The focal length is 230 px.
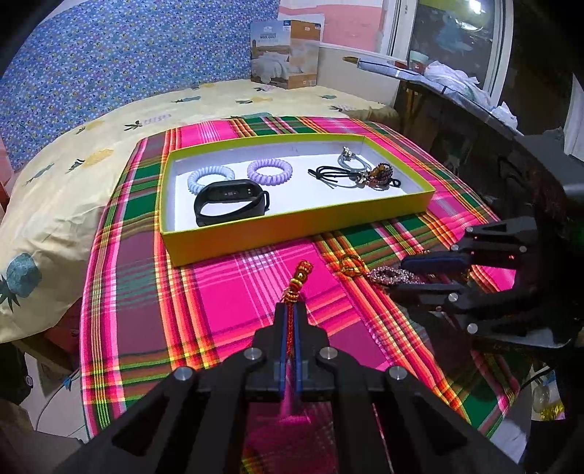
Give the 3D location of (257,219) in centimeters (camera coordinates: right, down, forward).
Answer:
(-2.1, -2.1, 14.9)

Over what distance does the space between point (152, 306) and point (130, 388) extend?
61 mm

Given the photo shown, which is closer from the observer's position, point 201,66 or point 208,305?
point 208,305

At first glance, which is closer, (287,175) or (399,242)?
(399,242)

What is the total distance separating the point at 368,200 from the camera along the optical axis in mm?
178

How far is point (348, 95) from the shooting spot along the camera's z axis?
1151 millimetres

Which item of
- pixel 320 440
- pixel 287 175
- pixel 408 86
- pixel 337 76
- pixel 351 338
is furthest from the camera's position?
pixel 337 76

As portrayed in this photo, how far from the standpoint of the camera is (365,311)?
0.146 meters

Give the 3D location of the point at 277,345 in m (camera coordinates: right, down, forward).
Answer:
(-0.005, 0.039, 0.085)

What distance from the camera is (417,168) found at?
0.334 meters

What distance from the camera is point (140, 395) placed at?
0.089m

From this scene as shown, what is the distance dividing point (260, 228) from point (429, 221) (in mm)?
202

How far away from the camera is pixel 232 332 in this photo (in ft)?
0.421

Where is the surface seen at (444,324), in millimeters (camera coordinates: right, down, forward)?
(124, 59, 140)

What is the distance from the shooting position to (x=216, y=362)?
114mm

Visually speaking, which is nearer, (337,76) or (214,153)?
(214,153)

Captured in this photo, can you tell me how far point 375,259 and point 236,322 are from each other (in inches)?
4.79

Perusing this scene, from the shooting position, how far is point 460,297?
11.1cm

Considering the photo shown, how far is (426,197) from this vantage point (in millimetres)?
216

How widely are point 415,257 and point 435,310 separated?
0.050m

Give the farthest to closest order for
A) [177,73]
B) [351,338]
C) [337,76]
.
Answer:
[337,76]
[177,73]
[351,338]

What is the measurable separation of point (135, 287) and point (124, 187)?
157 mm

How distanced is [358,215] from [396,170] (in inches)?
5.42
